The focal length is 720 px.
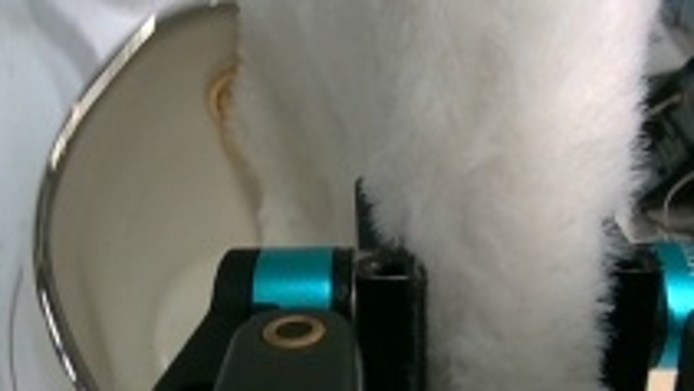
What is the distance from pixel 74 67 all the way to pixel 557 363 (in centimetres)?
21.5

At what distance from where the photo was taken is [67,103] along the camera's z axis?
0.806 ft

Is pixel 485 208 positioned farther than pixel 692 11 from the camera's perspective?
No

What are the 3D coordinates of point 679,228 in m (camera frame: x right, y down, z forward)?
(0.714, 0.069, 1.467)

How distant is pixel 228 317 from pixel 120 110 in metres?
0.086

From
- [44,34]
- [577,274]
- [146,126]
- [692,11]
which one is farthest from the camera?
[692,11]

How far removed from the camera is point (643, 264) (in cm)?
8.5

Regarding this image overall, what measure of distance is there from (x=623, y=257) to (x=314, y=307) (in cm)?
3.9

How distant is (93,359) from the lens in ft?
0.446

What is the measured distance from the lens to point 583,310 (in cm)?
8.4

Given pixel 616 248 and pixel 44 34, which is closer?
pixel 616 248

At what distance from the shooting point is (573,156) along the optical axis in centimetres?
8.4

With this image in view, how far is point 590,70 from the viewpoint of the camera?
0.085 m

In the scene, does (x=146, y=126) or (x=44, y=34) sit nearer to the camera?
(x=146, y=126)

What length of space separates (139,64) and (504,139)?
9.9 cm

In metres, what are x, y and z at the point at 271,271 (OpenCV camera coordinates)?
(-0.009, 0.010, 0.092)

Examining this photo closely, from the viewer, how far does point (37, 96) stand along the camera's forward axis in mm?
243

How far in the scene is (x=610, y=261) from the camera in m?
0.085

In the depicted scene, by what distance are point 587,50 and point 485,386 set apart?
0.141 feet

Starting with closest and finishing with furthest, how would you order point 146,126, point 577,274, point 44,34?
point 577,274 → point 146,126 → point 44,34

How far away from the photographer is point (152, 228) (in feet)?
0.598

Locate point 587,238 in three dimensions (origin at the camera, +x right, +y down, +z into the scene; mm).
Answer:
(29, 5, 84)

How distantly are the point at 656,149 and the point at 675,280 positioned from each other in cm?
146.8
